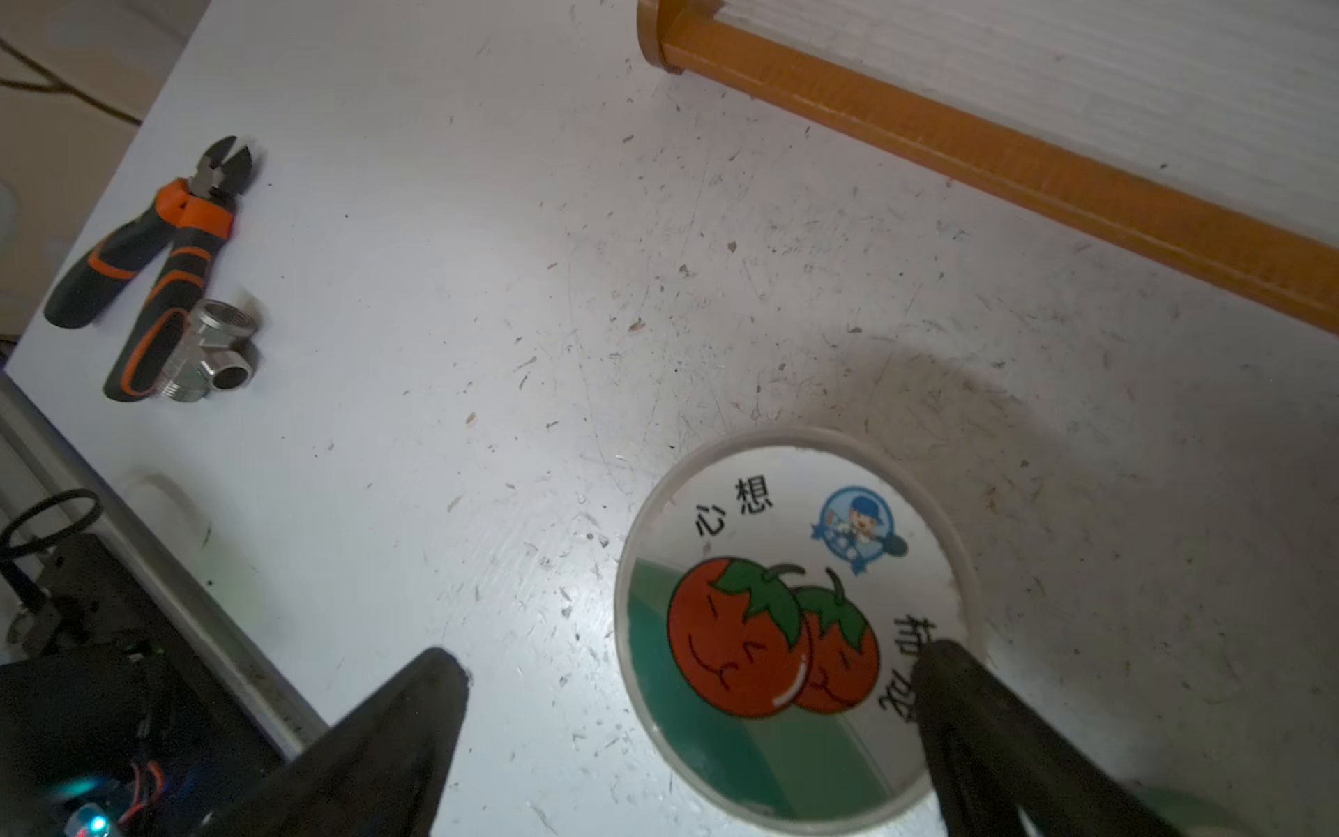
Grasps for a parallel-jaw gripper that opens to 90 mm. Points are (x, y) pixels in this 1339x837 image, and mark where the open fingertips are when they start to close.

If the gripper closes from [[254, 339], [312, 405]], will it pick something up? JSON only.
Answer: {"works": false, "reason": "misses"}

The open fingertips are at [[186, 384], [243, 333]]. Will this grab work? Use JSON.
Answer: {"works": false, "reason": "too_narrow"}

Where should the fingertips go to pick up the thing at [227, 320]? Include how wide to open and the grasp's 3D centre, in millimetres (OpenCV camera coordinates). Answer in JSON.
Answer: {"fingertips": [[166, 402], [265, 313]], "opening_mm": 80, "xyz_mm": [-267, -27, 267]}

